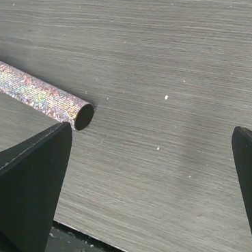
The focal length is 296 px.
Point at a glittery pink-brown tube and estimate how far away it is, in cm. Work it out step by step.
Location: (27, 90)
Endpoints: (19, 100), (31, 76)
Size in pixels = sqrt((31 - 19)^2 + (100 - 76)^2) = 27 px
Physical size: about 3.6 cm
Distance = focal length * physical size / size in pixels = 296 * 3.6 / 27 = 39.5 cm
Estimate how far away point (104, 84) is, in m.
0.39
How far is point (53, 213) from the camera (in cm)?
12.8
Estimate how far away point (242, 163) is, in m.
0.13
